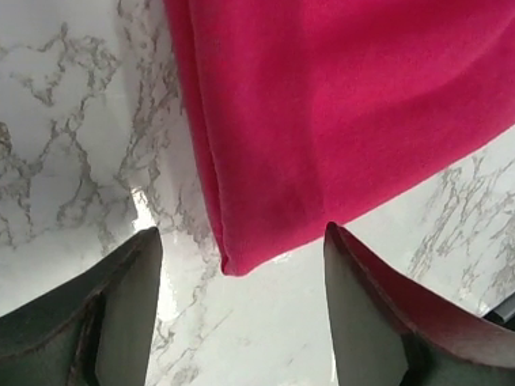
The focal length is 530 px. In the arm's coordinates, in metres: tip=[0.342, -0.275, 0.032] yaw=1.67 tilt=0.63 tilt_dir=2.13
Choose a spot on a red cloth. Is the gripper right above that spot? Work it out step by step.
Red cloth: pixel (378, 3)
Spot straight below the gripper: (224, 223)
Offset right in the picture ≈ 0.054 m
Offset up in the picture ≈ 0.054 m
Picture right, in the arm's axes = (cos(yaw), sin(yaw)) = (cos(1.67), sin(1.67)) = (-0.099, 0.995)
Picture up, in the arm's axes = (-sin(yaw), cos(yaw)) = (-0.995, -0.099)
Move = offset right · picture right + offset up · picture up = 0.054 · (-0.099, 0.995) + 0.054 · (-0.995, -0.099) = (-0.059, 0.048) m
Goal = tip + move = (0.342, -0.275) + (-0.059, 0.048) = (0.283, -0.227) m
Distance to move = √((-0.059)² + 0.048²) = 0.076 m
Lined up (within 0.02 m)? 0.076 ≥ 0.02, so no
